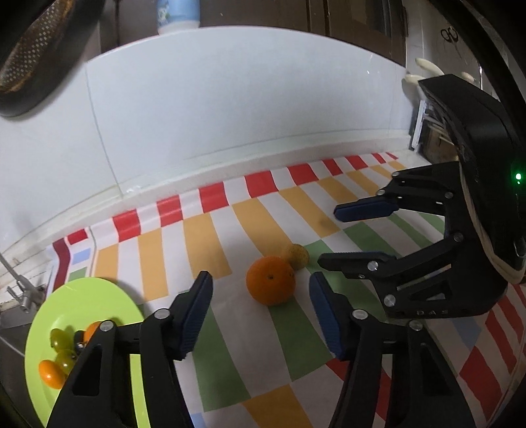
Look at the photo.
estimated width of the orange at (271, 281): 39 mm
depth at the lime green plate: 145 mm
